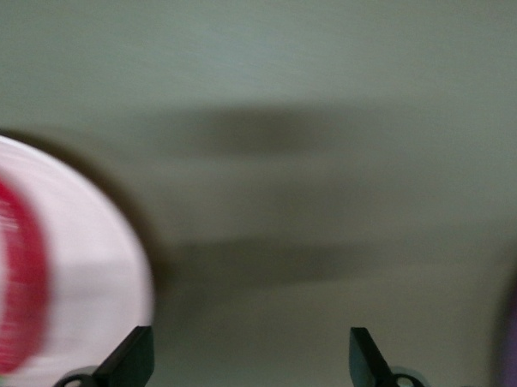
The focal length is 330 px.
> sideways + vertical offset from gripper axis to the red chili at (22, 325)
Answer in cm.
left: 17 centimeters, down: 3 centimeters
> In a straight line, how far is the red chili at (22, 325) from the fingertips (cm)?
about 19 centimeters
